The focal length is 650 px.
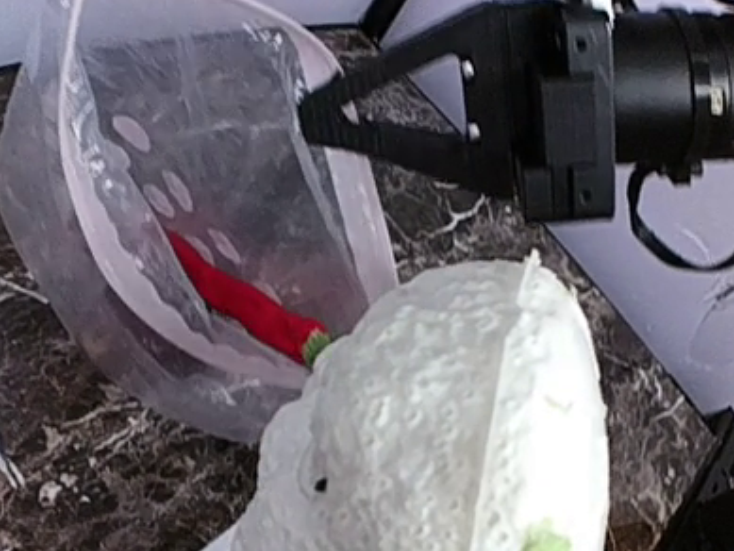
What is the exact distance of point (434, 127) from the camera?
0.78m

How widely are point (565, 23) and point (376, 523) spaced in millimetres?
141

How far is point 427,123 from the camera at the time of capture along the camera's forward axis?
77.7cm

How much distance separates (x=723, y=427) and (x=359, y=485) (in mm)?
771

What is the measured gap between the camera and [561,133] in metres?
0.17

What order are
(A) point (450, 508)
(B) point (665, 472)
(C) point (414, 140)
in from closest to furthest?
(A) point (450, 508) < (C) point (414, 140) < (B) point (665, 472)

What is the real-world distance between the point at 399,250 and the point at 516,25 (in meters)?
0.43

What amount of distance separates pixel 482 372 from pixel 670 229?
0.73 m

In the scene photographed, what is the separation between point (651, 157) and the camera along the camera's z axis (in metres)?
0.20

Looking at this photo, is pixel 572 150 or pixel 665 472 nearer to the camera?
pixel 572 150

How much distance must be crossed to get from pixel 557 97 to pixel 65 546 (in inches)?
13.63

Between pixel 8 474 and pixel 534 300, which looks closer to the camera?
pixel 534 300

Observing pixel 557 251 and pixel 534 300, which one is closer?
pixel 534 300

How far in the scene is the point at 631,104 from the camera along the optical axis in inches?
7.40

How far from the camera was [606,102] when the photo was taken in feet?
0.56

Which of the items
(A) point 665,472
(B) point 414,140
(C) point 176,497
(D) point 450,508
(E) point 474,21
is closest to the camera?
(D) point 450,508

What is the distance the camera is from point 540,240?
736 millimetres

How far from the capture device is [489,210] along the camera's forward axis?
0.72 metres

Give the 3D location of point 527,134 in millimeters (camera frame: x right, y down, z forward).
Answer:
(51, -46, 201)

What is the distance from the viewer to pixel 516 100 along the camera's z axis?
0.20 metres

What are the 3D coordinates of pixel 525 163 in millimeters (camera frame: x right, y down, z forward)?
(48, -34, 191)

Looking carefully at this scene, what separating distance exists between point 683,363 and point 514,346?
78.6 centimetres

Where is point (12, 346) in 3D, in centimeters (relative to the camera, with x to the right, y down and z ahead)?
(-23.7, 4.2, 38.6)
